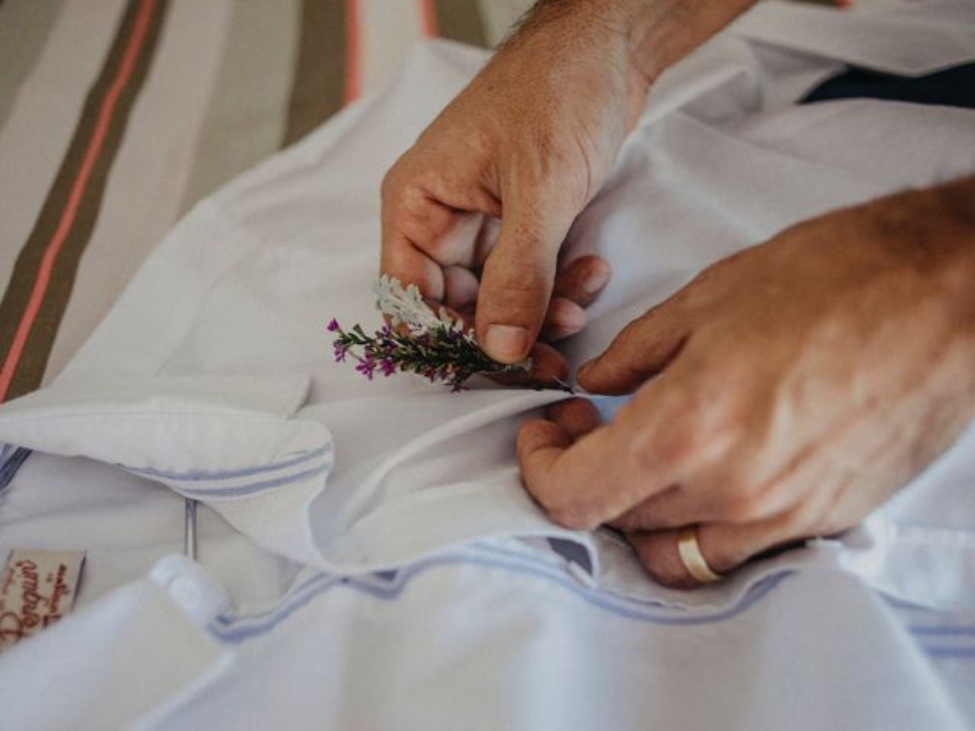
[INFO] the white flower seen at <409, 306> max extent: 3.6 cm
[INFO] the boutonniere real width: 3.0 cm
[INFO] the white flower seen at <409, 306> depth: 48.2 cm
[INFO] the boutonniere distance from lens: 48.3 cm
